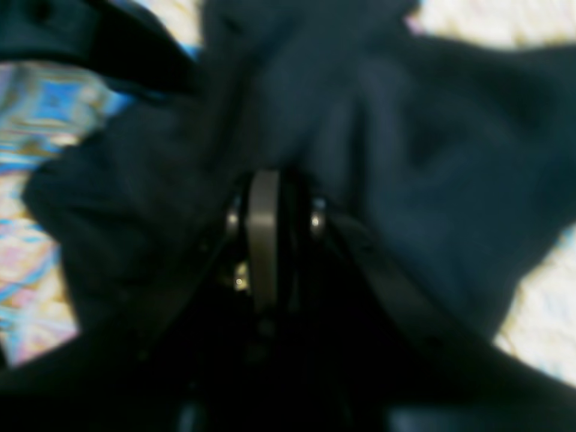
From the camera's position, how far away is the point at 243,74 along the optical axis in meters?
0.169

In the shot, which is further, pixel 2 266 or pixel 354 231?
pixel 2 266

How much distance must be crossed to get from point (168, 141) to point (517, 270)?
0.564 feet

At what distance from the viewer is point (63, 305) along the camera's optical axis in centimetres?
17.6

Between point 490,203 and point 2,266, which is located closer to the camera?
point 490,203

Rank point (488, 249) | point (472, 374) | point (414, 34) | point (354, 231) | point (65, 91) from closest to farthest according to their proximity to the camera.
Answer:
point (472, 374)
point (354, 231)
point (488, 249)
point (414, 34)
point (65, 91)

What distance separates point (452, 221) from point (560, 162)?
0.051 metres

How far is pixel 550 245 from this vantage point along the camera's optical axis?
14.0 cm

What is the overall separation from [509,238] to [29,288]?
0.801 ft

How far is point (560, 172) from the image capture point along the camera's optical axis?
0.140m

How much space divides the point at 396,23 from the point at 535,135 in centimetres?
8.7

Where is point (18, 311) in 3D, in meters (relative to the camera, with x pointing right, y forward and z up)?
(-0.151, 0.179, -0.053)

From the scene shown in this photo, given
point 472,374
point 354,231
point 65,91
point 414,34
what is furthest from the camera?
point 65,91

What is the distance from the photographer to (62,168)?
0.604 feet

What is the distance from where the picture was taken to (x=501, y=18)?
173 mm

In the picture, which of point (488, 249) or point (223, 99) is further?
point (223, 99)

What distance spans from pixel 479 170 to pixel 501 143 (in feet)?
0.051

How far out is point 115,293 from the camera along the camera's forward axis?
6.26 inches

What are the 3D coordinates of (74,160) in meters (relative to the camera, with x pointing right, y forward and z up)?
(-0.122, 0.184, 0.032)

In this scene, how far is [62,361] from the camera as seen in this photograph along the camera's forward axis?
0.047 meters

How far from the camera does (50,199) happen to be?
176mm

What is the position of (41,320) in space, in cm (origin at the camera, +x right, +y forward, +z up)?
(-13.5, 17.6, -5.7)
